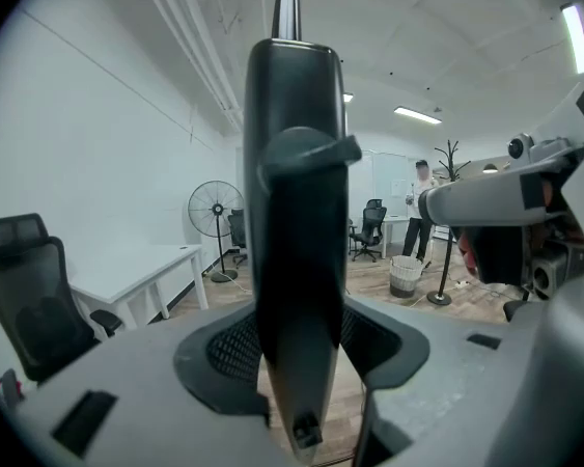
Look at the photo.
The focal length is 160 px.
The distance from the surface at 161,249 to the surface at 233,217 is 7 feet.
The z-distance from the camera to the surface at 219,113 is 9 feet.
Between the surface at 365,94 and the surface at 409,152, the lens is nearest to the surface at 365,94.
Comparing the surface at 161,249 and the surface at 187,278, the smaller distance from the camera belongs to the surface at 161,249.
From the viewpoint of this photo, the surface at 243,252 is 12 feet away.
